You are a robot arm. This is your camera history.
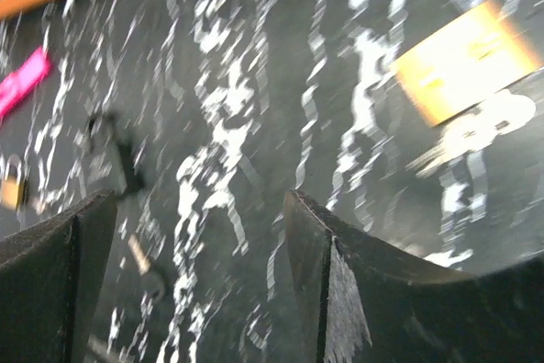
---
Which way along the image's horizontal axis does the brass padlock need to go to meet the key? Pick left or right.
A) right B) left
A) right

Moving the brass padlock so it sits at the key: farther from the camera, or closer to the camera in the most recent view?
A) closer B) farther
A) closer

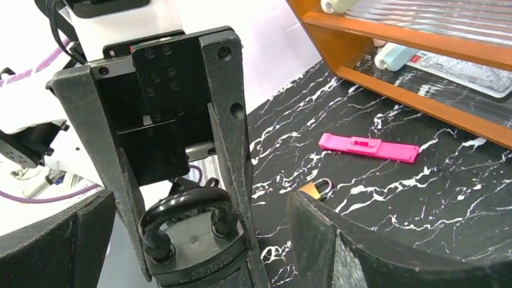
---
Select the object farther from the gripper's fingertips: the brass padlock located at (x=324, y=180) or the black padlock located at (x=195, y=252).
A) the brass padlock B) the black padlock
A) the brass padlock

